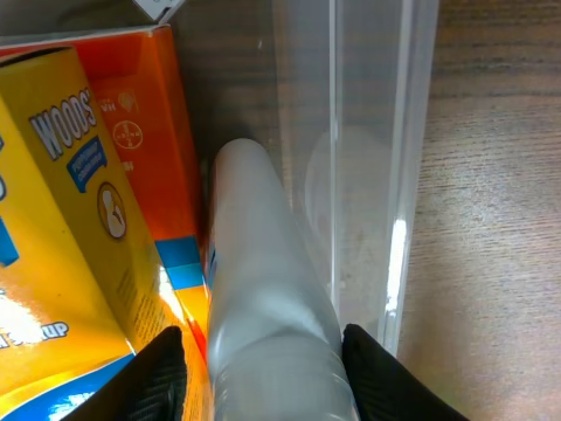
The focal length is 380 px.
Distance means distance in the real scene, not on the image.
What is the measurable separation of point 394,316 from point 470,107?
12.3 centimetres

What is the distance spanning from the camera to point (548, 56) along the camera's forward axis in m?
0.162

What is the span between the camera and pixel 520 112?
0.173 meters

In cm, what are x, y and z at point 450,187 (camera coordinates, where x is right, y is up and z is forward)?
(8.2, 1.1, 18.7)

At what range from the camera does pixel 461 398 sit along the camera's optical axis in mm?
275

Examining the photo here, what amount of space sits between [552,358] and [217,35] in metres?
0.294

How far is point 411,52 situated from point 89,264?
0.141 meters

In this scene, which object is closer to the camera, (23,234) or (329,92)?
(23,234)

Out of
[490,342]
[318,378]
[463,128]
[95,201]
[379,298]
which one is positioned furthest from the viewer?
[490,342]

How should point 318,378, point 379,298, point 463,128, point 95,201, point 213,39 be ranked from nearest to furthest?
point 318,378 → point 95,201 → point 213,39 → point 463,128 → point 379,298

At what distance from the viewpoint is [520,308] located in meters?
0.235

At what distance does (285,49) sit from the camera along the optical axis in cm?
14.8

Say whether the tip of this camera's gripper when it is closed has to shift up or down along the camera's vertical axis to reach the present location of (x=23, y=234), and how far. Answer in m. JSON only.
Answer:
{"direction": "up", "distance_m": 0.029}

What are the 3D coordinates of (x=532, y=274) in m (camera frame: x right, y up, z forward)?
(0.145, -0.037, 0.222)

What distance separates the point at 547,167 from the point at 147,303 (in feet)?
0.630

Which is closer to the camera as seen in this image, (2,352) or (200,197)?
(2,352)

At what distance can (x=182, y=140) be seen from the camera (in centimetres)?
12.6

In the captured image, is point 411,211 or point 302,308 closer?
point 302,308

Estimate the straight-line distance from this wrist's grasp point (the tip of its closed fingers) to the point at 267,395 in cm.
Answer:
2.8

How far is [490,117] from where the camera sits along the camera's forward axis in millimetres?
172

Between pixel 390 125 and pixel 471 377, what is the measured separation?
19.8cm

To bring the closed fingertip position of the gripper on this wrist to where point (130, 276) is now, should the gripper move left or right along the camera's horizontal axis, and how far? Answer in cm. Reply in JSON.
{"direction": "left", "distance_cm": 3.7}

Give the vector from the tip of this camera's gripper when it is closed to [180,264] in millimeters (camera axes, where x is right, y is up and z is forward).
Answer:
(-31, 14, 41)

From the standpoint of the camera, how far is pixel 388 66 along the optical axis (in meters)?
0.156

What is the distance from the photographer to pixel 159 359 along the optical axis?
0.074 metres

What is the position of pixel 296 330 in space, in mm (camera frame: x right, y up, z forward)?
(3, -25, 78)

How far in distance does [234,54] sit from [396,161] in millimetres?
87
